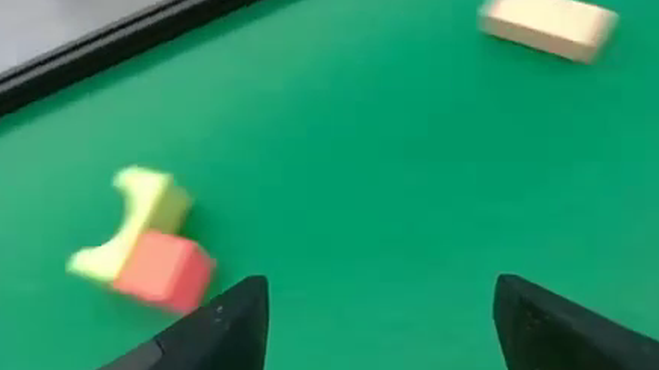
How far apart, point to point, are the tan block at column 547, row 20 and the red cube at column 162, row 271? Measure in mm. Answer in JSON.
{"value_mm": 246}
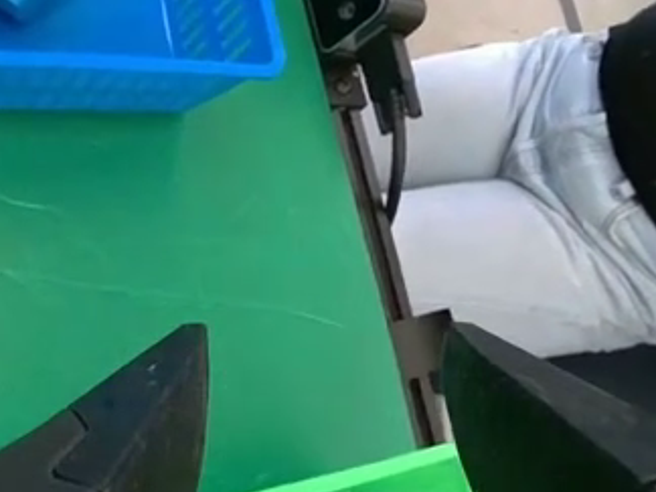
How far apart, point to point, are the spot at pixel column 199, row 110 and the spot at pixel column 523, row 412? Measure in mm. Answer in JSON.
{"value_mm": 206}
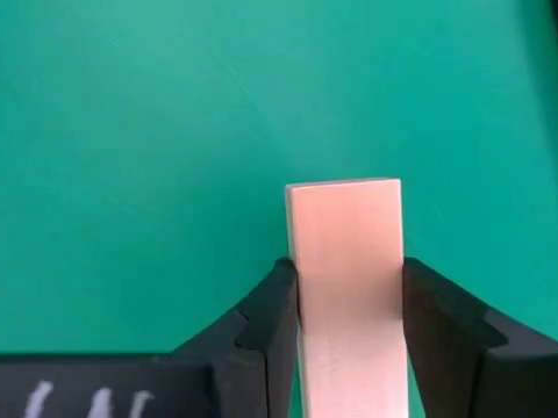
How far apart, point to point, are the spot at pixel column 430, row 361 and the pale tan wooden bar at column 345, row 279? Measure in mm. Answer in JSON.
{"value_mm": 28}
